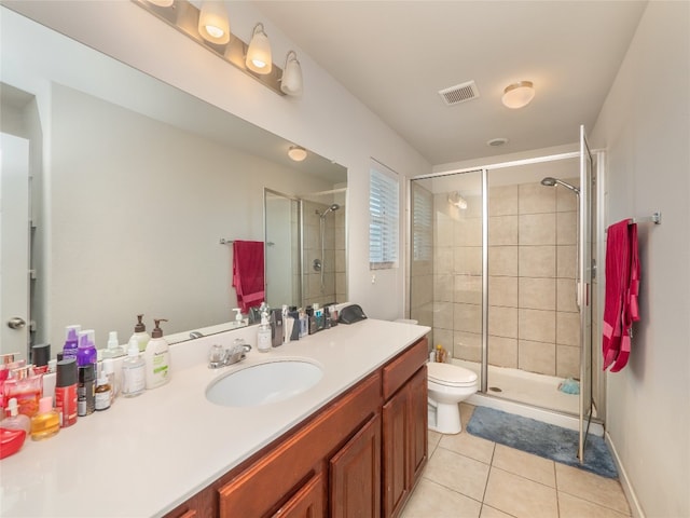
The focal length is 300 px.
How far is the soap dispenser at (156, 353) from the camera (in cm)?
98.2
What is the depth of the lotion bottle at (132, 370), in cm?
90.1
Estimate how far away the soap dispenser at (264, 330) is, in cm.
134.2
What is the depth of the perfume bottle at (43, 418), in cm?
68.8
